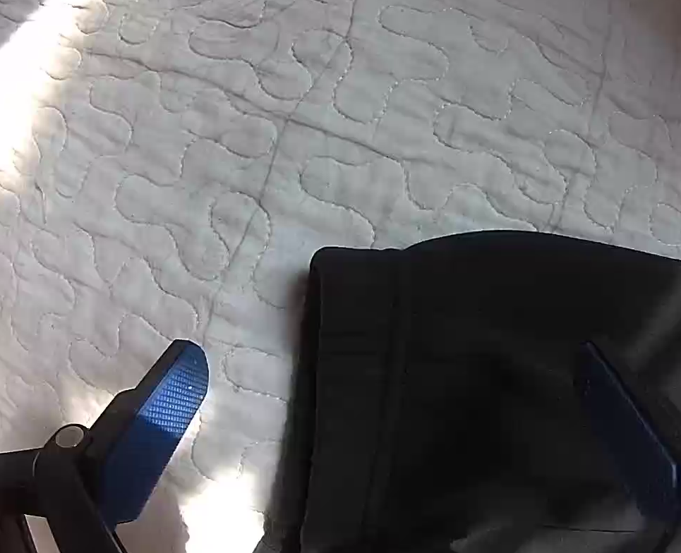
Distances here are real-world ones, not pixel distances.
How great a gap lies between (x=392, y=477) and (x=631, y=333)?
109 mm

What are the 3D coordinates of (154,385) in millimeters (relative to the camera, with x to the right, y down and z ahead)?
(-43, 26, 92)

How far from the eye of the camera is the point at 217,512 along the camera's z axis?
145 mm

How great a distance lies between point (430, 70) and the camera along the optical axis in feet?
0.47

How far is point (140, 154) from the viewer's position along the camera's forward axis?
14.3 cm

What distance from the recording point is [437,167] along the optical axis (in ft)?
0.48

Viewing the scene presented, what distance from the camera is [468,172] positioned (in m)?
0.15

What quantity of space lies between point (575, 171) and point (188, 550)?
0.719 ft

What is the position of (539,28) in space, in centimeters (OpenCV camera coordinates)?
(8.1, -10.0, 14.3)

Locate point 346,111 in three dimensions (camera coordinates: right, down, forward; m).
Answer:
(0.002, -0.057, 0.143)

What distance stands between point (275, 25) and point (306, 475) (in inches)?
6.49

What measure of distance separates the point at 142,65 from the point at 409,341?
0.14m

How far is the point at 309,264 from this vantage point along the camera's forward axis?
0.14 meters

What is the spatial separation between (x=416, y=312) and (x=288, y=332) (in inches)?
1.70

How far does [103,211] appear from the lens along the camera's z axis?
0.475 feet

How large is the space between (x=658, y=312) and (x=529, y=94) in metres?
0.11

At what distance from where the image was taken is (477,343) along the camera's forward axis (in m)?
0.14

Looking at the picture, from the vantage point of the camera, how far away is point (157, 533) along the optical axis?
5.74 inches
